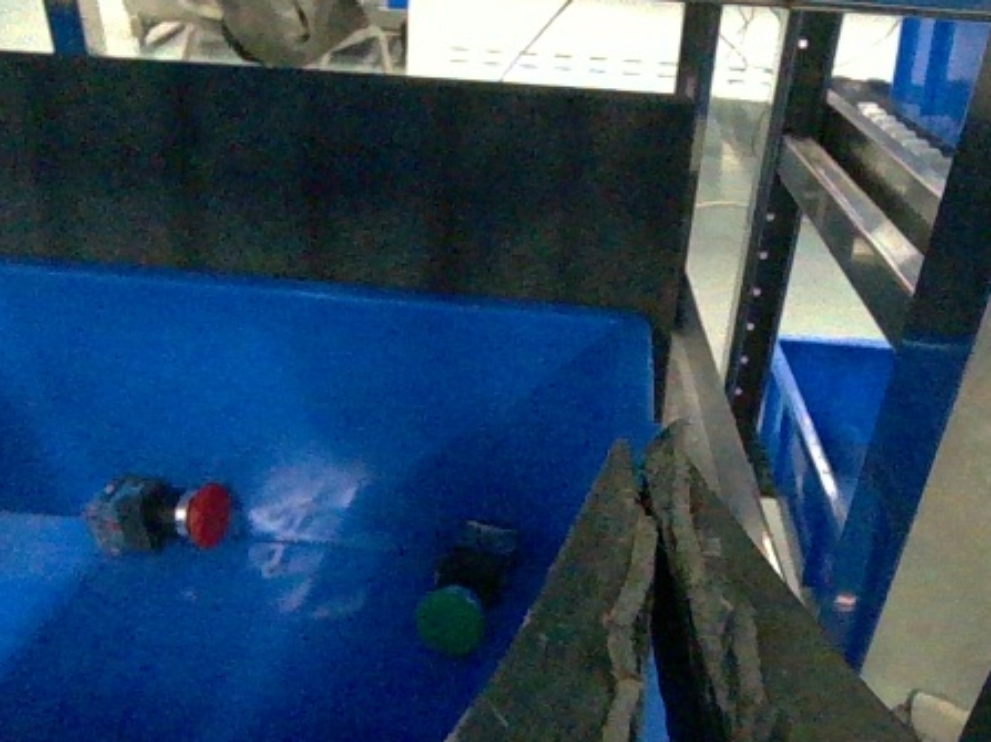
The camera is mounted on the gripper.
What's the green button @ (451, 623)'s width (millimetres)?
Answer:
36
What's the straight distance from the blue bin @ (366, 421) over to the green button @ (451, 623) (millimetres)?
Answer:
120
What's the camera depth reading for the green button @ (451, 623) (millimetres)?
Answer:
455
